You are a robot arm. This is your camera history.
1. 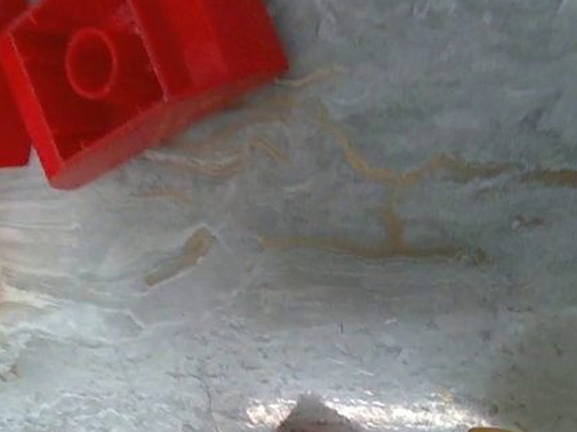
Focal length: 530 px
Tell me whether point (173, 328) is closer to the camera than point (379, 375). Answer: No.
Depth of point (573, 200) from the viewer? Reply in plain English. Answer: Close to 9.4 centimetres.
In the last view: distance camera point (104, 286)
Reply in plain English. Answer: Estimated at 14.0 centimetres.
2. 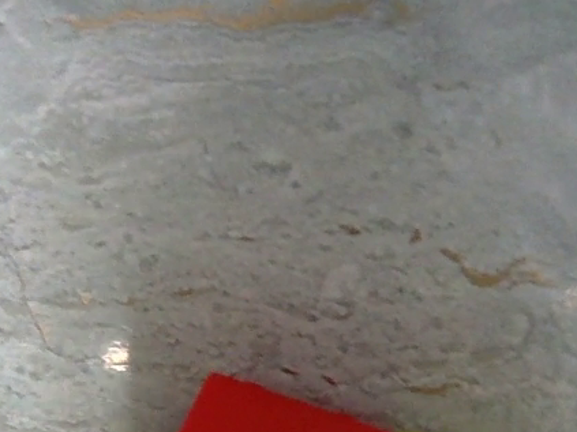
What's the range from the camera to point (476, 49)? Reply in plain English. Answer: Depth: 7.2 centimetres.
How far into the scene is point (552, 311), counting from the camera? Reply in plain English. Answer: Its depth is about 7.9 centimetres.
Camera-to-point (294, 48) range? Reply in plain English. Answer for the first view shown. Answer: The depth is 11.0 centimetres.
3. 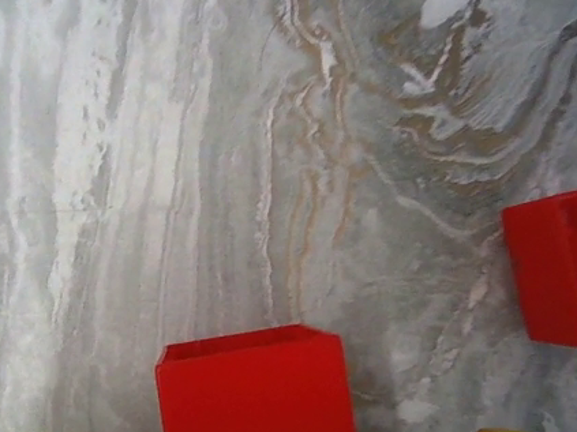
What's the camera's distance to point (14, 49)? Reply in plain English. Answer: Maybe 11.7 centimetres.
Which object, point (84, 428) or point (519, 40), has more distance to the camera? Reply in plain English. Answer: Farther: point (519, 40)
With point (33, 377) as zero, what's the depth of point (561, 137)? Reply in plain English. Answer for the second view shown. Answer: Approximately -2.1 centimetres.
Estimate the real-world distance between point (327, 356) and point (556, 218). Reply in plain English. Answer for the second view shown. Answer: Close to 4.0 centimetres.
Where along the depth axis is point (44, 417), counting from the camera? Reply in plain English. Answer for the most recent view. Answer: About 10.7 centimetres from the camera.
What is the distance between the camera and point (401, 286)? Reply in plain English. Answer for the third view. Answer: 12.6 centimetres, roughly.
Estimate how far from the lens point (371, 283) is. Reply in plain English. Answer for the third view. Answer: Maybe 12.5 centimetres.
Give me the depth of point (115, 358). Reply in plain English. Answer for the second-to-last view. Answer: I'd say 9.1 centimetres.
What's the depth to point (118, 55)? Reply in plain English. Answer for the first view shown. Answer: 10.1 centimetres, roughly.
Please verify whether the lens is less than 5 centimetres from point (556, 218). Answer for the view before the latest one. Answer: No.
